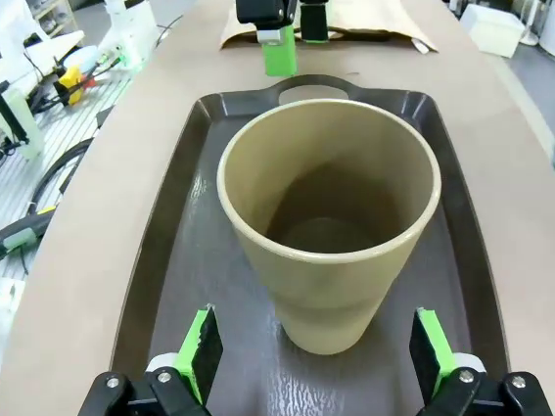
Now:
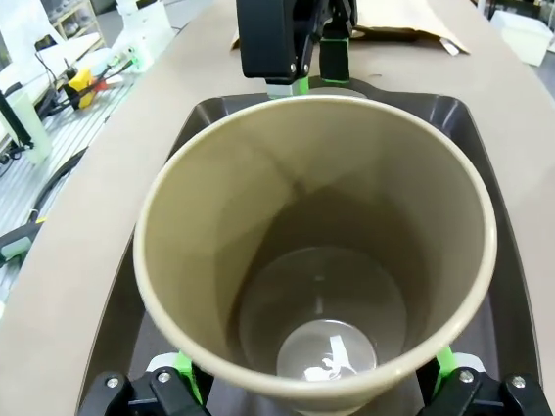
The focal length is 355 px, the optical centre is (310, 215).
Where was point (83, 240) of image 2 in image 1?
[99, 222]
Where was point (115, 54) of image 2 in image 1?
[102, 52]
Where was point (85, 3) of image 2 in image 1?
[62, 0]
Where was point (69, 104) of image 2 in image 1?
[59, 101]
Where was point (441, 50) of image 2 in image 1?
[412, 49]
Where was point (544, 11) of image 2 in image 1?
[517, 4]
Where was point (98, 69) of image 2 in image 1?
[86, 67]
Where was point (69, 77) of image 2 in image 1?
[58, 75]
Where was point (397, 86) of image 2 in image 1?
[373, 82]
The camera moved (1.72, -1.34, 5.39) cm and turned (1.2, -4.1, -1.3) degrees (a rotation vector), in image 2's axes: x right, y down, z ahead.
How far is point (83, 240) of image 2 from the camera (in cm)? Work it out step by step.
Same point in image 1: (99, 222)
Lens distortion: too large to triangulate
Depth ≈ 29.2 cm
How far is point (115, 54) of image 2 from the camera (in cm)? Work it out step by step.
Same point in image 1: (102, 52)
Lens distortion: too large to triangulate
Depth ≈ 75.2 cm
